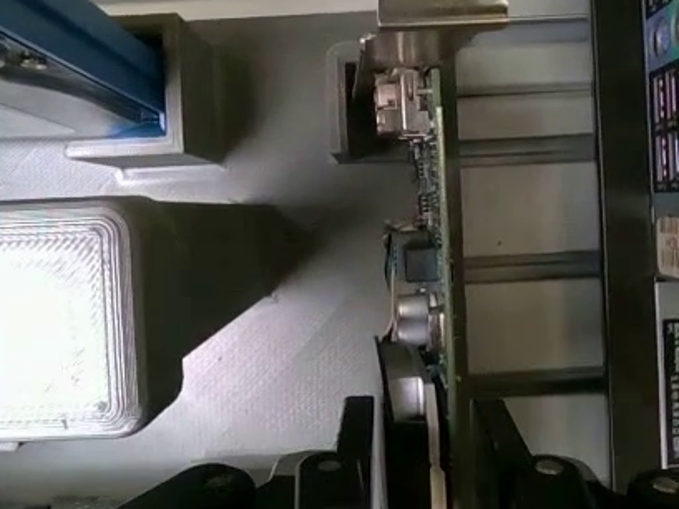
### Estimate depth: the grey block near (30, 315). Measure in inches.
Its depth is about 2.9 in.

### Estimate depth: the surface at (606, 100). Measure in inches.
Its depth is about 7.6 in.

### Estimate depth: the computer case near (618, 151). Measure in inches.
Its depth is about 7.7 in.

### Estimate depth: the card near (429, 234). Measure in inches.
Its depth is about 5.6 in.

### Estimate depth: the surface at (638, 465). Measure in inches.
Its depth is about 7.9 in.

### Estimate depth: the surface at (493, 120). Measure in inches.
Its depth is about 8.2 in.

